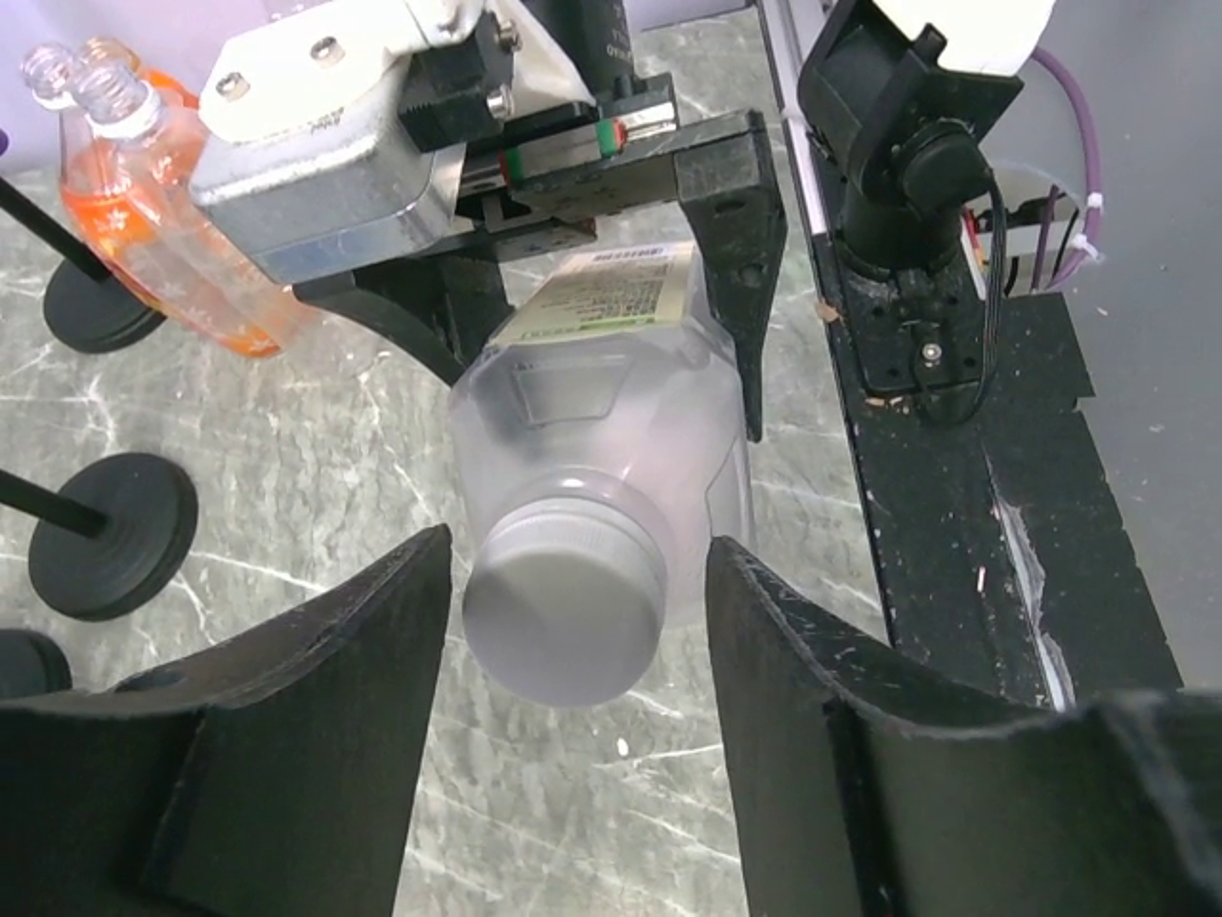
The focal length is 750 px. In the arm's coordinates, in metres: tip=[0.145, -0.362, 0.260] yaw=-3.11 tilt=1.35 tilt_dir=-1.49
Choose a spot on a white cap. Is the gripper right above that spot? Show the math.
White cap: at (566, 591)
Going straight down, the gripper lands at: (578, 552)
Offset right in the image ≈ -0.001 m
Offset up in the image ≈ -0.009 m
Image right, in the arm's axes = (cos(yaw), sin(yaw)) = (cos(-3.11), sin(-3.11)) = (-1.000, -0.032)
Image up, in the arm's axes = (-sin(yaw), cos(yaw)) = (0.032, -1.000)
Move = offset right × image right + offset up × image up = -0.001 × (-1.000, -0.032) + (-0.009) × (0.032, -1.000) = (0.001, 0.009) m
Goal = tip + move = (0.145, -0.362) + (0.001, 0.009) = (0.146, -0.353) m
Distance to move = √(0.001² + 0.009²) = 0.009 m
Lined up (within 0.02 m)? 0.009 < 0.02, so yes
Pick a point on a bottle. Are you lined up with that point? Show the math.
Bottle: at (600, 428)
Going straight down, the gripper lands at: (578, 552)
Offset right in the image ≈ 0.002 m
Offset up in the image ≈ 0.032 m
Image right, in the arm's axes = (cos(yaw), sin(yaw)) = (cos(-3.11), sin(-3.11)) = (-1.000, -0.032)
Image up, in the arm's axes = (-sin(yaw), cos(yaw)) = (0.032, -1.000)
Move = offset right × image right + offset up × image up = 0.002 × (-1.000, -0.032) + 0.032 × (0.032, -1.000) = (-0.001, -0.032) m
Goal = tip + move = (0.145, -0.362) + (-0.001, -0.032) = (0.144, -0.394) m
Distance to move = √((-0.001)² + (-0.032)²) = 0.032 m
Lined up (within 0.02 m)? 0.032 ≥ 0.02, so no
